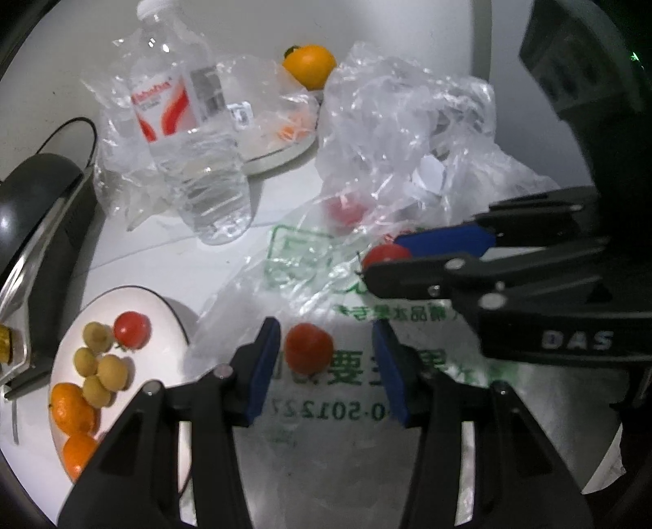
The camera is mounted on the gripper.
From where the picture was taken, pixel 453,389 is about 0.06 m away.
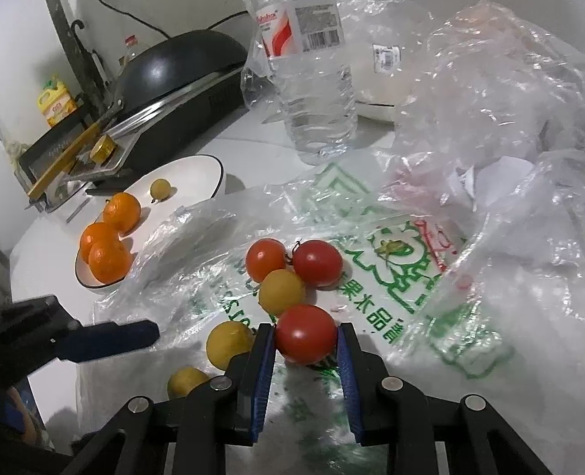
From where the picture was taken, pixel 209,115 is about 0.42 m away.
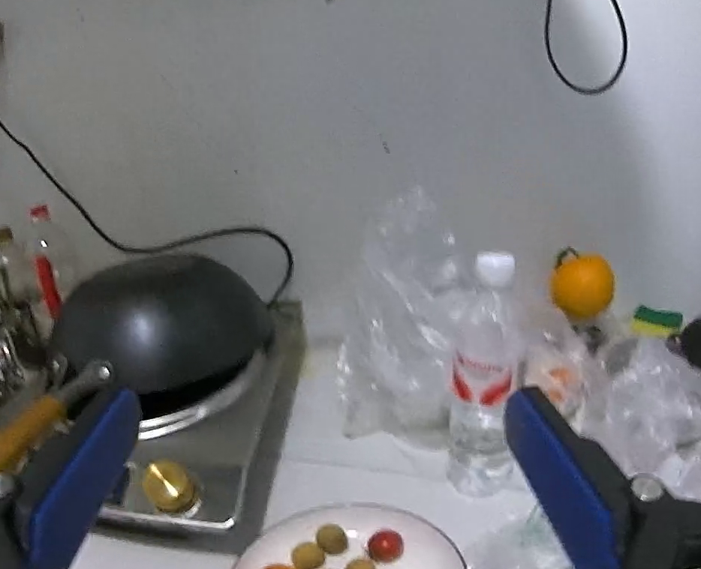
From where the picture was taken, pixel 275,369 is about 0.51 m away.
